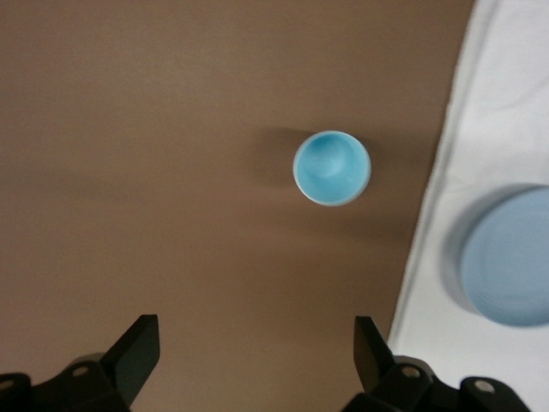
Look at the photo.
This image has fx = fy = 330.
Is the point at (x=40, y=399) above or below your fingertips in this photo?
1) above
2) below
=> 2
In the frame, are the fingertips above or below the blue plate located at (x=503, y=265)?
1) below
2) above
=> 1
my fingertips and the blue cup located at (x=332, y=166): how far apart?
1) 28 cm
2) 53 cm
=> 1
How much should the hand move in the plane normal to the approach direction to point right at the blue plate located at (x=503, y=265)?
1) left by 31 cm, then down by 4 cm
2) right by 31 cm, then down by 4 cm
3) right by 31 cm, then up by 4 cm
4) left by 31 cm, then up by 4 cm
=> 2
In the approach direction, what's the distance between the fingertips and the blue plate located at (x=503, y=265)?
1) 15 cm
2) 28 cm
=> 2
